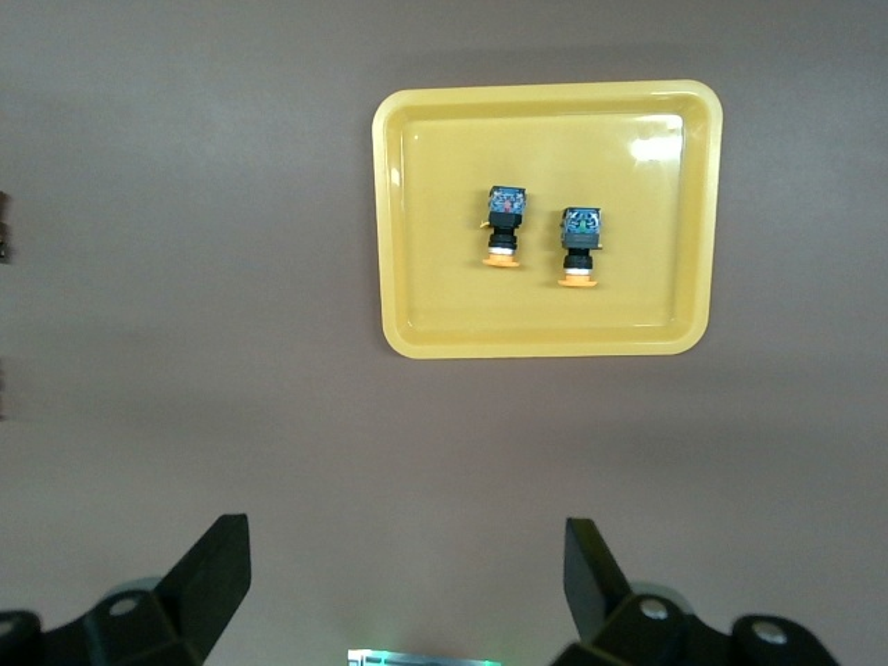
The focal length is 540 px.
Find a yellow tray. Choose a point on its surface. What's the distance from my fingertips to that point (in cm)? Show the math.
Where the fingertips would meet: at (412, 530), depth: about 16.4 cm
Yellow tray: at (625, 149), depth: about 53.8 cm
Forward = object depth - fingertip depth = 53.8 - 16.4 = 37.4 cm
Right of the fingertips: about 18.9 cm
Down from the fingertips: about -24.7 cm
Total distance = sqrt(forward^2 + right^2 + down^2) = sqrt(37.4^2 + 18.9^2 + (-24.7)^2) = 48.6 cm
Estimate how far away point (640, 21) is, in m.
0.51
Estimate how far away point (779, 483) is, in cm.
60.1
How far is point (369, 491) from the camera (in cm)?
62.8
